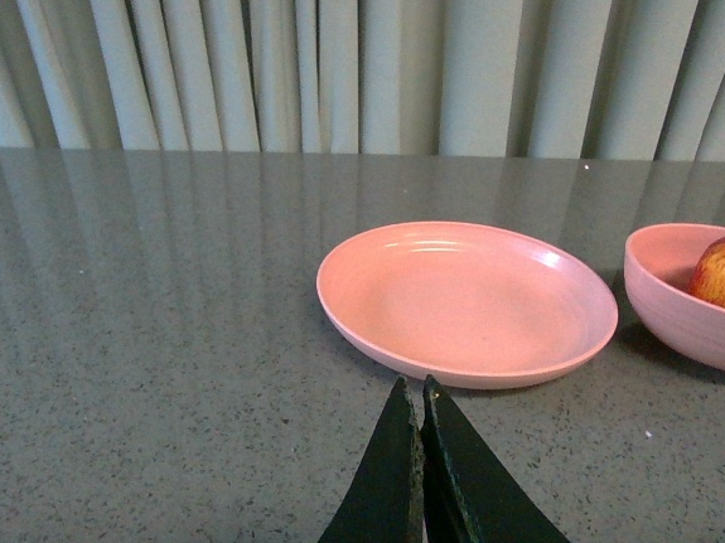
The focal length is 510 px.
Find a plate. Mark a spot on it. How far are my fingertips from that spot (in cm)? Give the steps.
Where the fingertips would meet: at (404, 382), depth ≈ 10.2 cm
Plate: at (462, 301), depth ≈ 34.9 cm
Forward = object depth − fingertip depth = 34.9 − 10.2 = 24.7 cm
Right of the fingertips ≈ 6.2 cm
Down from the fingertips ≈ -0.4 cm
Distance = √(forward² + right² + down²) = √(24.7² + 6.2² + (-0.4)²) = 25.5 cm
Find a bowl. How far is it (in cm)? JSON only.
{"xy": [687, 328], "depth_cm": 26.8}
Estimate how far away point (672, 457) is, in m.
0.239
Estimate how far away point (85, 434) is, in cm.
24.4
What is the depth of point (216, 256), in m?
0.419
